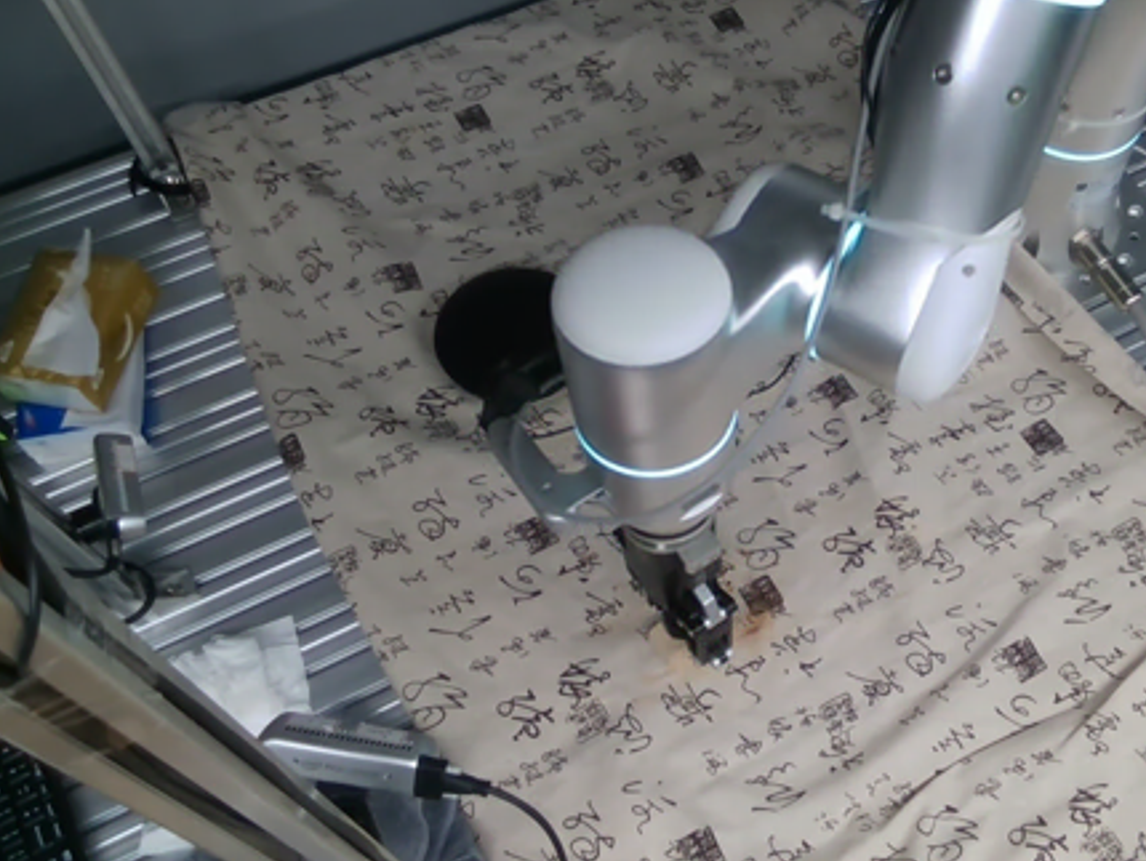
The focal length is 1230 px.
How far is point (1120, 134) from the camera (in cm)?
106.2
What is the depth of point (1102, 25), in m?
0.959
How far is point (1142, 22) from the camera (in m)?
0.944
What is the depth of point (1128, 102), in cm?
102.5
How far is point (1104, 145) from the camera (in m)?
1.067
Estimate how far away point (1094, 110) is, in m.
1.028
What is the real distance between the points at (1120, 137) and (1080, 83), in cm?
8.1
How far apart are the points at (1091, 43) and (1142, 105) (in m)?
0.093
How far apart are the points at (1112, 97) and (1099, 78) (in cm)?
2.5
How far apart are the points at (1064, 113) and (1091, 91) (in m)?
0.034
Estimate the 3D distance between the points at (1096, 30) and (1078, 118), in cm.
8.9
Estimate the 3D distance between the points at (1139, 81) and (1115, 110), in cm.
3.3
